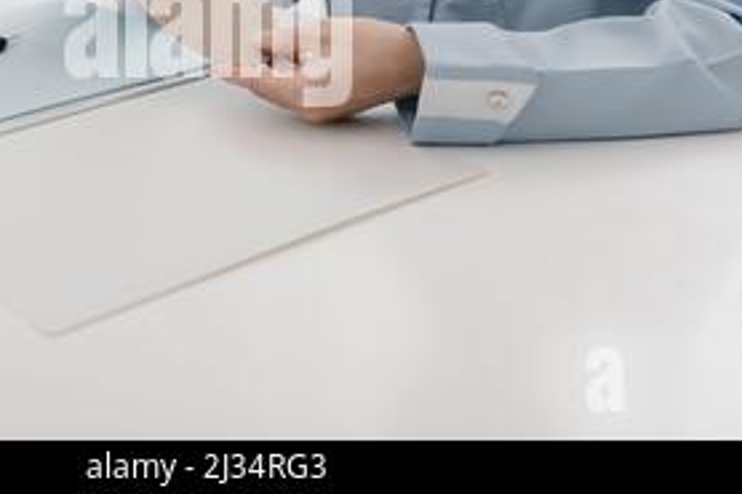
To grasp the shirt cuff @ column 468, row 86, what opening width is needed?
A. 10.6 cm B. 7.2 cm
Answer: B
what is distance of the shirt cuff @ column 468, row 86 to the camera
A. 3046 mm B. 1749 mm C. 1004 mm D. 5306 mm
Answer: C
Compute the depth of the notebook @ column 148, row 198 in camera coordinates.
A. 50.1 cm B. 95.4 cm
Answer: B
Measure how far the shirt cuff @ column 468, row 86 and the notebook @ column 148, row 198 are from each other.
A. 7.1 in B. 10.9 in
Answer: A
